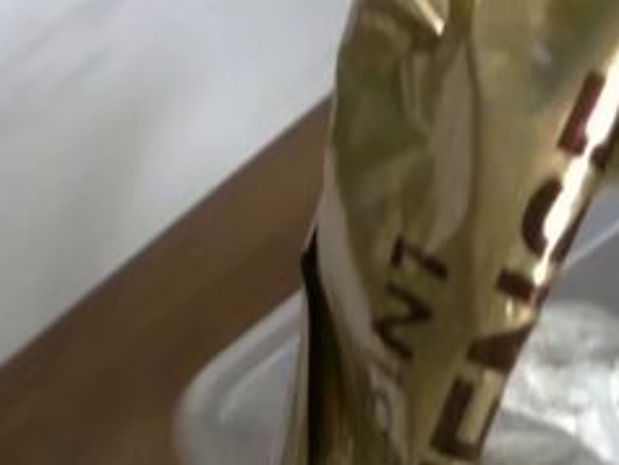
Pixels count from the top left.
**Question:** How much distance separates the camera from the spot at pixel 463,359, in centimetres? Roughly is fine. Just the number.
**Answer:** 7

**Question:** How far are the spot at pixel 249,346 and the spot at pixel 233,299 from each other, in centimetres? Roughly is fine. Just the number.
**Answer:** 13

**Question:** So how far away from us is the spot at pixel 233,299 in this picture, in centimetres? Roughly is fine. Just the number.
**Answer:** 42

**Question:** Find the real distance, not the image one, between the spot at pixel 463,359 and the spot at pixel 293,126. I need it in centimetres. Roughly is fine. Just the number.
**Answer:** 38

